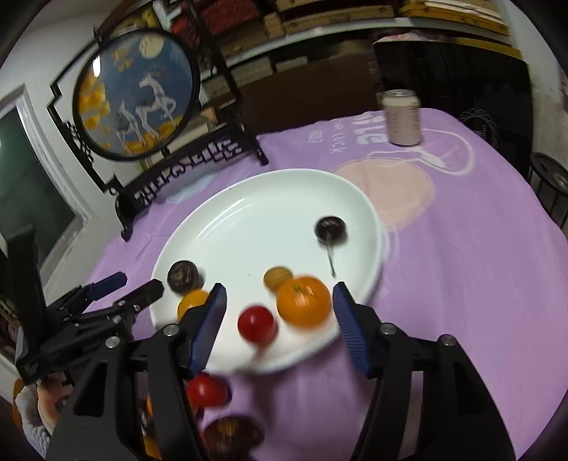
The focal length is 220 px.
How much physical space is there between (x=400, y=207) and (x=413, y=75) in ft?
10.361

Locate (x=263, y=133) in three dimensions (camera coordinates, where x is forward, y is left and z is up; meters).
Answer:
(1.070, 0.095, 0.516)

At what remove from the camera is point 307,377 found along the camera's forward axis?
0.137 m

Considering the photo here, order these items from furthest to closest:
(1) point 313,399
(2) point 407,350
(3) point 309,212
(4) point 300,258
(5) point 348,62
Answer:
(5) point 348,62 > (3) point 309,212 > (4) point 300,258 > (1) point 313,399 > (2) point 407,350

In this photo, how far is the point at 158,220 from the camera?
421 mm

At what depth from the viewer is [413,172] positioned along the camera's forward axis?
0.249m

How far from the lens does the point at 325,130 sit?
17.54 inches

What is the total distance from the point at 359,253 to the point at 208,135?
0.398 meters

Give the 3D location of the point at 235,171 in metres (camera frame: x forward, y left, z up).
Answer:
(0.448, 0.097, 0.129)

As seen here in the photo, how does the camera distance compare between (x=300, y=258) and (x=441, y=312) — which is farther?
(x=300, y=258)

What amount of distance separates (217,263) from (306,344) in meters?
0.157

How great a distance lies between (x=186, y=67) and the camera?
31.0 cm

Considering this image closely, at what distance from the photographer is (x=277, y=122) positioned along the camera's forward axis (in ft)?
3.332

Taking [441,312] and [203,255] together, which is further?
[203,255]

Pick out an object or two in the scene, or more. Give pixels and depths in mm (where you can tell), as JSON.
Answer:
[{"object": "white plate", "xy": [249, 220], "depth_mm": 287}, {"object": "pink drink can", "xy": [403, 117], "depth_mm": 269}, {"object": "dark round fruit", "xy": [183, 276], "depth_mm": 219}, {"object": "small tan fruit", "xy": [277, 278]}, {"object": "red tomato", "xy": [256, 325], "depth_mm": 151}, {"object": "stand", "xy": [135, 96], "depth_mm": 308}]

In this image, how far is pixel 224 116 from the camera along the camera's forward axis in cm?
40.3

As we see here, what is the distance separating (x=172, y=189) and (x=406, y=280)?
51.8 cm

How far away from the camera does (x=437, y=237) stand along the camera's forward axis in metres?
0.172
